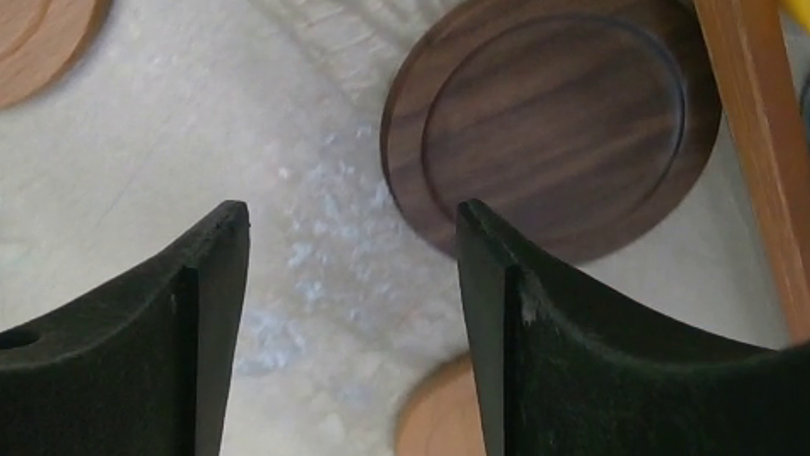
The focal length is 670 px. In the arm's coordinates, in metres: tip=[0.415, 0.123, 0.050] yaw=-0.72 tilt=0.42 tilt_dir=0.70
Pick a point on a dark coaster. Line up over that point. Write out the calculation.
Dark coaster: pixel (551, 116)
Going straight down, the gripper lands at: (344, 144)
Offset right in the image ~ 0.054 m
Offset up in the image ~ 0.009 m
Image right, in the arm's axes = (cos(yaw), sin(yaw)) = (cos(-0.72), sin(-0.72)) = (0.752, -0.659)
Image up, in the arm's axes = (-sin(yaw), cos(yaw)) = (0.659, 0.752)
Move = offset right * image right + offset up * image up = 0.054 * (0.752, -0.659) + 0.009 * (0.659, 0.752) = (0.047, -0.029) m
Target = tip + move = (0.415, 0.123) + (0.047, -0.029) = (0.462, 0.094) m
Distance to move = sqrt(0.047**2 + (-0.029)**2) = 0.055 m
Already lined up (within 0.02 m)? 0.055 >= 0.02, so no
